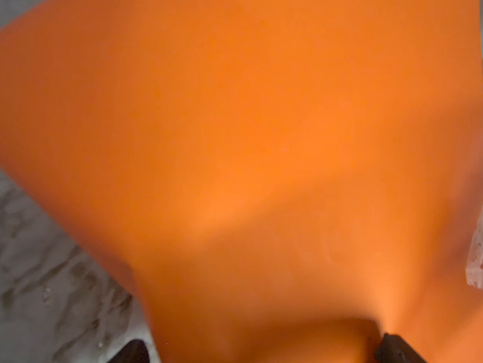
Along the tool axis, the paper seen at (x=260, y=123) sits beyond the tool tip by 0.014 m.
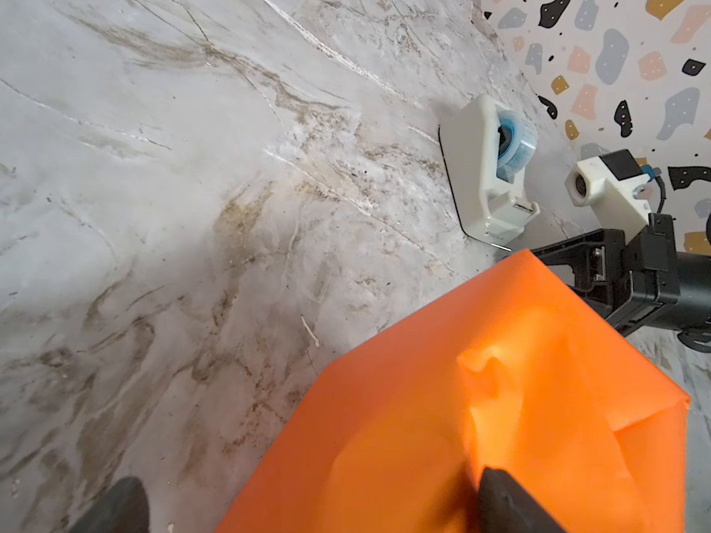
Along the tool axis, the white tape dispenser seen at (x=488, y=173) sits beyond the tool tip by 0.277 m.
